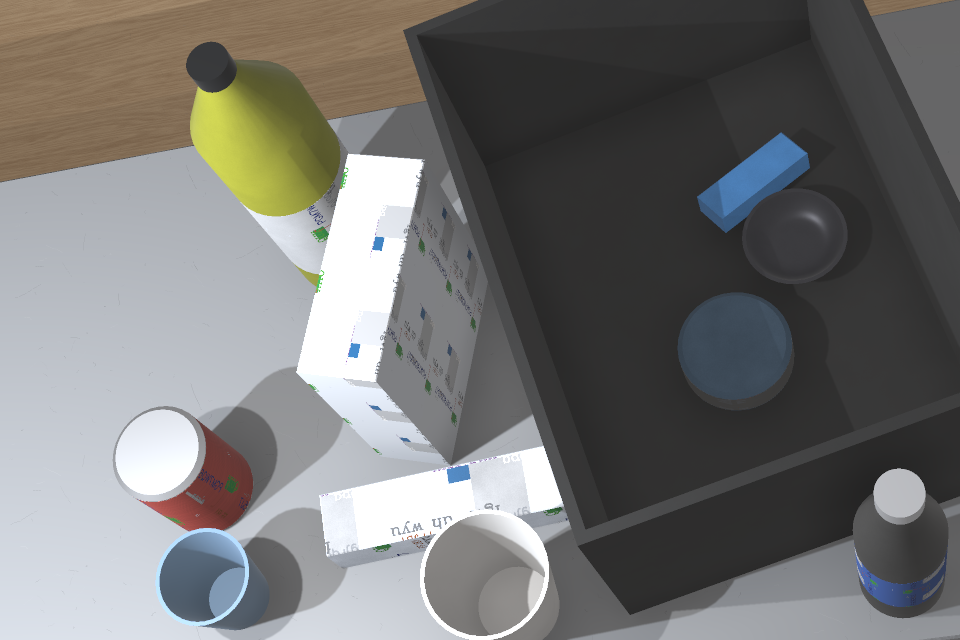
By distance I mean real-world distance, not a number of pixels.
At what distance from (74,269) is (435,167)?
326mm

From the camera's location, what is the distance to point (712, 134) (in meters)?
1.390

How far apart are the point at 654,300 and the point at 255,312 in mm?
332

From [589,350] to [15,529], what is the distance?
49.1cm

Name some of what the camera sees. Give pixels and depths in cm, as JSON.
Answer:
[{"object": "bottle", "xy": [901, 546], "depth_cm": 107.5}]

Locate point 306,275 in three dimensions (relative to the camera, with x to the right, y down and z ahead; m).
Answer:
(-0.141, -0.036, 1.405)

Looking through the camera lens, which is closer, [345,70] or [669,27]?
[669,27]

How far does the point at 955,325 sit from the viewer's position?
4.043 ft

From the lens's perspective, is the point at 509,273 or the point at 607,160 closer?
the point at 509,273

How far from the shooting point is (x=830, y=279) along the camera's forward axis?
4.344 ft

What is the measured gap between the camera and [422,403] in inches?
49.57

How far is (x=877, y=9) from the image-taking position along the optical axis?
2.402 m

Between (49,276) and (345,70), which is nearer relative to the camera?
(49,276)

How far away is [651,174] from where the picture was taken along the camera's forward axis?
4.559 feet

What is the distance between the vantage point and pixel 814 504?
1149 millimetres

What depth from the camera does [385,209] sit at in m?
1.201

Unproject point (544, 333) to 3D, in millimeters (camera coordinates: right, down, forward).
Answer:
(51, 11, 1362)

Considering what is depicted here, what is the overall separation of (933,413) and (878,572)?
12.3 cm
